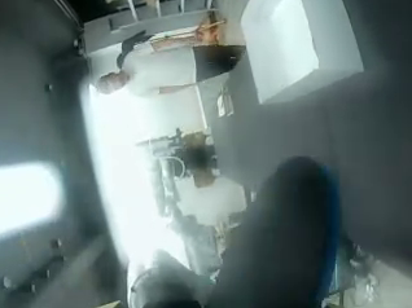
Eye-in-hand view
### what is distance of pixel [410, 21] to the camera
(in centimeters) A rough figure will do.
29 centimeters.

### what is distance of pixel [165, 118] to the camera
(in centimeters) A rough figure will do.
466 centimeters.

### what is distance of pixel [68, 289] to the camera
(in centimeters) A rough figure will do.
298 centimeters.

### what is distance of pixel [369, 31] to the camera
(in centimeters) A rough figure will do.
39 centimeters.

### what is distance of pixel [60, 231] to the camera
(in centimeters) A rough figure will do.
374 centimeters.

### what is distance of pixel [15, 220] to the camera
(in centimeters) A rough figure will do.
273 centimeters.

